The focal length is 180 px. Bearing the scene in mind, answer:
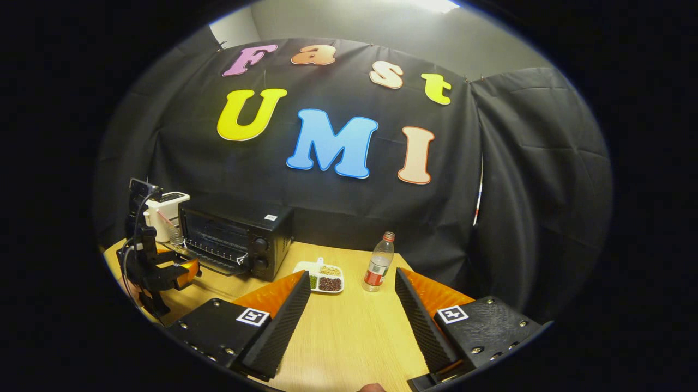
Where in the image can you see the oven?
(234,234)

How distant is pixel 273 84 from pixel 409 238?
1058 mm

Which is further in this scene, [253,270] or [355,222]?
[355,222]

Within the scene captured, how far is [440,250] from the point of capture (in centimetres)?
76.7

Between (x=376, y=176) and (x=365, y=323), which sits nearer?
(x=365, y=323)

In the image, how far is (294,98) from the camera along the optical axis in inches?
24.60

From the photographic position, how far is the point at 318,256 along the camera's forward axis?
2.063ft

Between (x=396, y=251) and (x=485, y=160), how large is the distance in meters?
0.718

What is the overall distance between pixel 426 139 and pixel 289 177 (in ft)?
2.093

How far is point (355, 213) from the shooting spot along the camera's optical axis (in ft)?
2.330

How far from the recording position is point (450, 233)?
2.502ft

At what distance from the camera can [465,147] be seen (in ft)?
2.434

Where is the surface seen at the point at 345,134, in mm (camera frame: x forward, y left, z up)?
(670, 20, 304)

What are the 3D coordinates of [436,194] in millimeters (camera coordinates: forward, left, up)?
(750, -403, 33)

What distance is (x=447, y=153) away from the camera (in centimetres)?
74.0

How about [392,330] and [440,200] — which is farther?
[440,200]

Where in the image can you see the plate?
(302, 267)

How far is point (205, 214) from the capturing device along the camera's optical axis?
36.6 centimetres

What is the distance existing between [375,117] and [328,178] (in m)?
0.370
